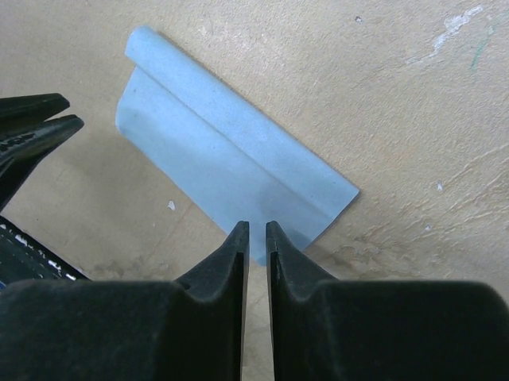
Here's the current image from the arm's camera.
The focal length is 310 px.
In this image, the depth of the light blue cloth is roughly 167 millimetres.
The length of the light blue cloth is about 138 millimetres.
